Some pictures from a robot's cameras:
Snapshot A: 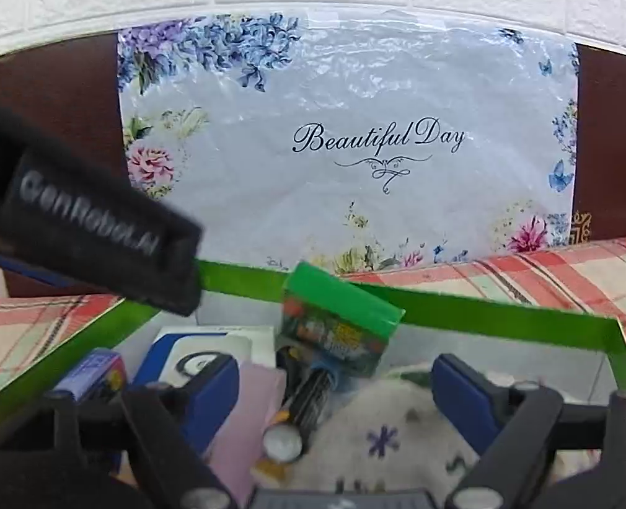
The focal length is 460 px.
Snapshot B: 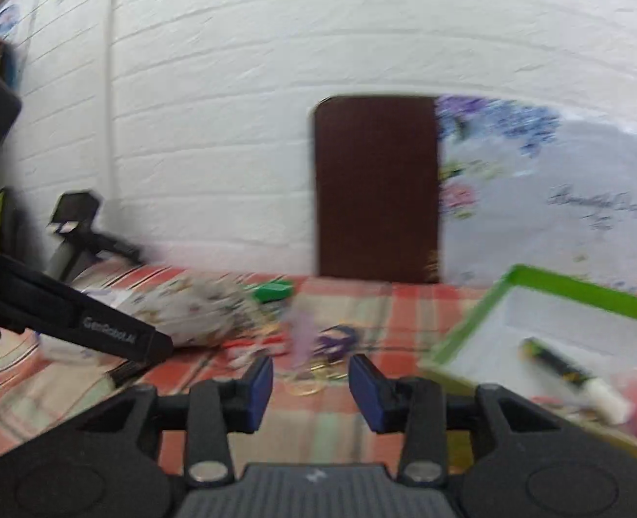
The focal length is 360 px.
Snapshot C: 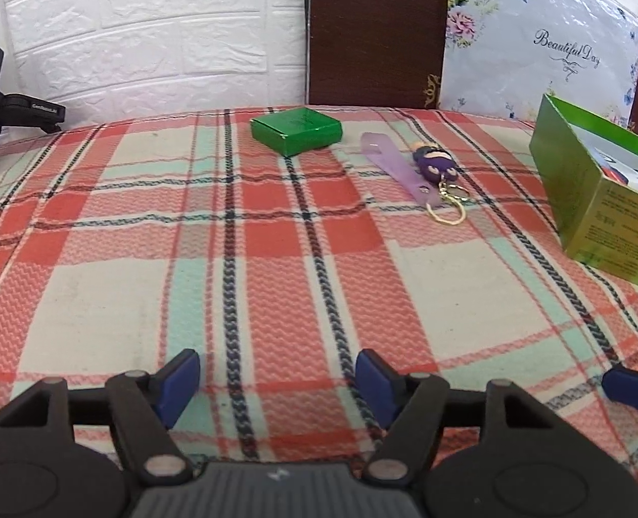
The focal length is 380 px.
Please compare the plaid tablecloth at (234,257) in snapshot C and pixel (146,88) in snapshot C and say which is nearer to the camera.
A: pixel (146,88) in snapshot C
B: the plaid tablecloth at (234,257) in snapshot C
B

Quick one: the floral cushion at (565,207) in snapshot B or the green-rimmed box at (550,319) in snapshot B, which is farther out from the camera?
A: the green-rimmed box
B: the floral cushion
B

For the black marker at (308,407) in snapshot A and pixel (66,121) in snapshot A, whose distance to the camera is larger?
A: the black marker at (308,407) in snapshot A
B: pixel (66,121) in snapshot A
B

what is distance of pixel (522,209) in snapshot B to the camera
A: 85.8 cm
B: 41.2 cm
B

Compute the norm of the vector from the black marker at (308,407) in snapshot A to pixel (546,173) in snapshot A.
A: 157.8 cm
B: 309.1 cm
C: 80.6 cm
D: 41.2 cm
D

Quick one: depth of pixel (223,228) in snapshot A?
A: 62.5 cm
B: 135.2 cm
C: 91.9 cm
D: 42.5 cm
D

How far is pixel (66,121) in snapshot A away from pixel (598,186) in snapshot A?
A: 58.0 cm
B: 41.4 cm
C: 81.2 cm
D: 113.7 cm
A

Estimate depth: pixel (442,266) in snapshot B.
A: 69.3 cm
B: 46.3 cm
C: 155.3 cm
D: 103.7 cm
B

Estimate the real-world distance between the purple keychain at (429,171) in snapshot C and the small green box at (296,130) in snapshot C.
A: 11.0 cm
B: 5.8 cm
A

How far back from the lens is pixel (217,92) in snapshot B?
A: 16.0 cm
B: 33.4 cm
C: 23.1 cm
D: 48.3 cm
D

